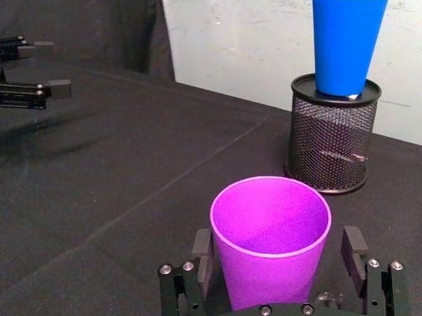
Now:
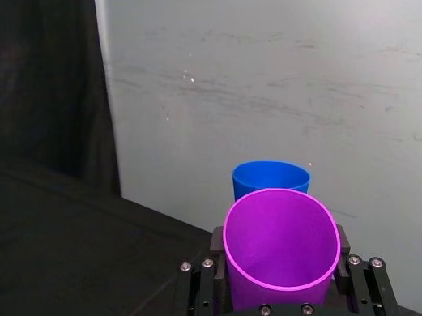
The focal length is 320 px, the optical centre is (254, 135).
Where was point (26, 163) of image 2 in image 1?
[96, 63]
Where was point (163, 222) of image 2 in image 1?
[227, 99]
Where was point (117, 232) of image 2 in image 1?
[188, 105]
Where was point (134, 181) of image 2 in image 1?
hidden
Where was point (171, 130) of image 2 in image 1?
[222, 35]
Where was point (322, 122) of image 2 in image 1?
hidden
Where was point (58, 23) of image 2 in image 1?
out of view
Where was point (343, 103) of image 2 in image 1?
out of view
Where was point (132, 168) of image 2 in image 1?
[185, 77]
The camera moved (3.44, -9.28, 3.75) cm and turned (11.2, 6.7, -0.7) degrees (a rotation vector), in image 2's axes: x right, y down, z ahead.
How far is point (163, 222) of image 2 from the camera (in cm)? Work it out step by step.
Match in image 1: (227, 99)
Lens distortion: small
Without the rotation = (227, 99) rotated by (-11.2, -6.7, 0.7) degrees = (189, 161)
Disparity in y = 161 - 222 = -61 px
Pixels from centre = 161 - 135 = 26 px
Depth = (focal length × move down - pixels from centre × move ahead) / disparity = (320 × (-9.28) - 26 × 3.75) / (-61) = (-2969.6 - 97.5) / (-61) = -3067.1 / (-61) = 50.3 cm
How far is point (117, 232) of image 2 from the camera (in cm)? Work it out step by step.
Match in image 1: (188, 105)
Lens distortion: small
Without the rotation = (188, 105) rotated by (-11.2, -6.7, 0.7) degrees = (148, 167)
Disparity in y = 167 - 232 = -65 px
Pixels from centre = 167 - 135 = 32 px
Depth = (focal length × move down - pixels from centre × move ahead) / disparity = (320 × (-9.28) - 32 × 3.75) / (-65) = (-2969.6 - 120) / (-65) = -3089.6 / (-65) = 47.5 cm
